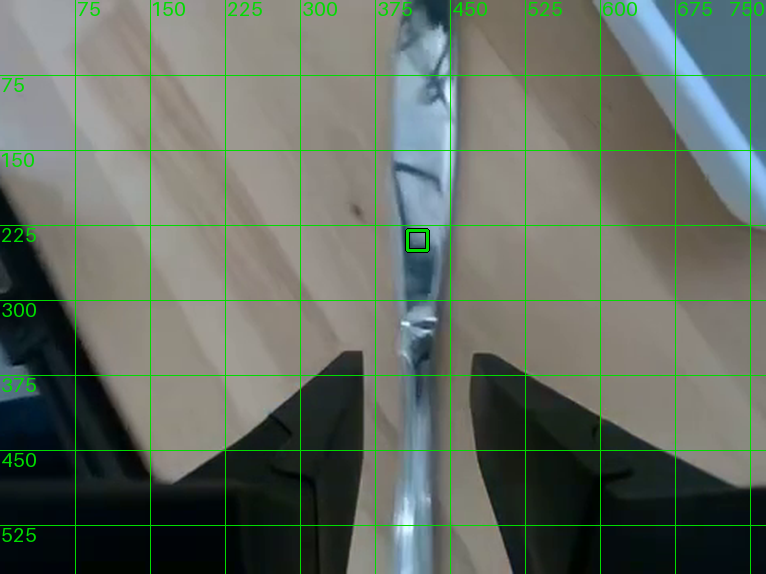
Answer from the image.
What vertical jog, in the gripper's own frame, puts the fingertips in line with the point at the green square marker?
up: 0.012 meters

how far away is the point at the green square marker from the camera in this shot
0.165 meters

